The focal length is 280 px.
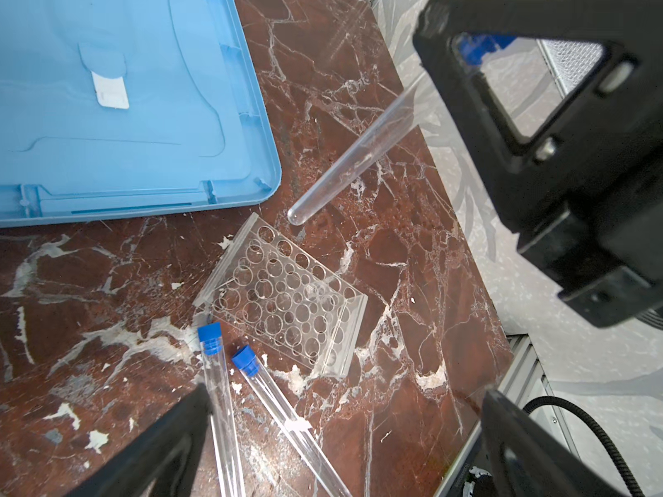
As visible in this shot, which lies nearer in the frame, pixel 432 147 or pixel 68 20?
pixel 68 20

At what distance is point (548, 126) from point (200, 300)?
0.762ft

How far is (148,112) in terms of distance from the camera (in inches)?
9.28

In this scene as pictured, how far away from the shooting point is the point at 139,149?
224 mm

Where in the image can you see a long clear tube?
(356,158)

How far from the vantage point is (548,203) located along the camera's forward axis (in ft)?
0.282

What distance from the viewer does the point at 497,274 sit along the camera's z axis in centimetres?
54.1

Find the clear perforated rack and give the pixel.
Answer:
[287,301]

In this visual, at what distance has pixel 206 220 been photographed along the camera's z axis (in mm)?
245

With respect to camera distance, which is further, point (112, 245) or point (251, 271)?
point (251, 271)

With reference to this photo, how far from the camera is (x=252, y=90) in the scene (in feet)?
0.980

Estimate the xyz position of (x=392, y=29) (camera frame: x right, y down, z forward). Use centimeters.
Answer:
(13.1, -43.4, 58.4)

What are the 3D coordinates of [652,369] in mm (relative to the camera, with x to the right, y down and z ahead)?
(491, 173, 404)

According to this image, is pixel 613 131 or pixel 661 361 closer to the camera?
pixel 613 131

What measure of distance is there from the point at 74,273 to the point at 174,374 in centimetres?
8.9

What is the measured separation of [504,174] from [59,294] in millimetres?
250

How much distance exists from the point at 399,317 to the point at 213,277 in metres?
0.221

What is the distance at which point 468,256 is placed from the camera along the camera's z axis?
0.480m

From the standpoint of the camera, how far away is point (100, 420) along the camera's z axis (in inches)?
6.91
